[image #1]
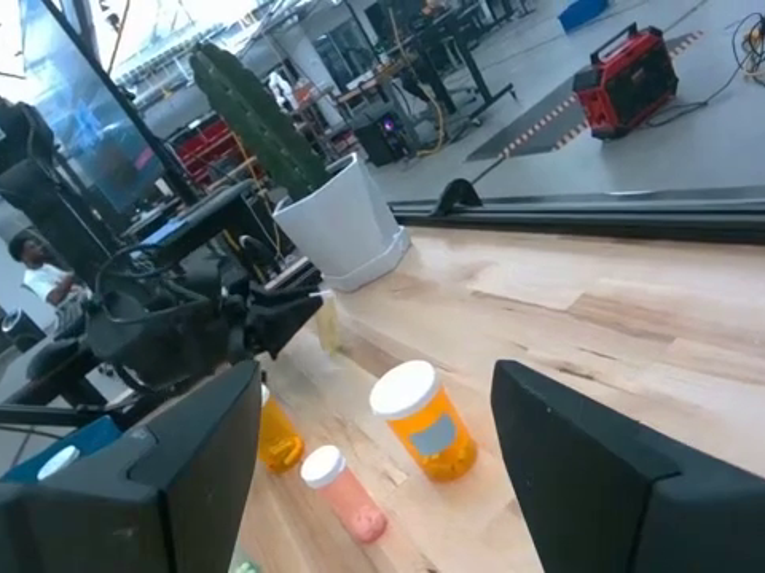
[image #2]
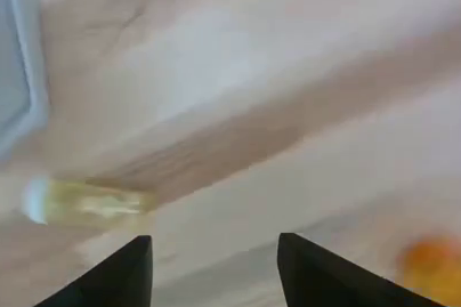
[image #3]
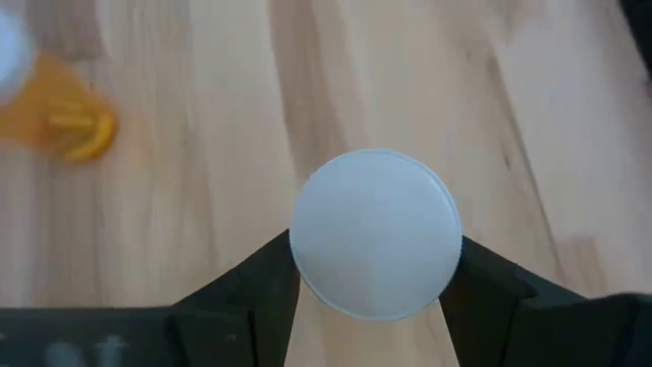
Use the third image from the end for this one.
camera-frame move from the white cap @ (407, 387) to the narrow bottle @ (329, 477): 5 centimetres left, 5 centimetres down and 2 centimetres back
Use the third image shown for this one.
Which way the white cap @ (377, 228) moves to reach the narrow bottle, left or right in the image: left.
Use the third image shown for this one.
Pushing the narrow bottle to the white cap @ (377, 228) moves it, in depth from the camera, closer
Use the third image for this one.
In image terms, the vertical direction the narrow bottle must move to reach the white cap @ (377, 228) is down.
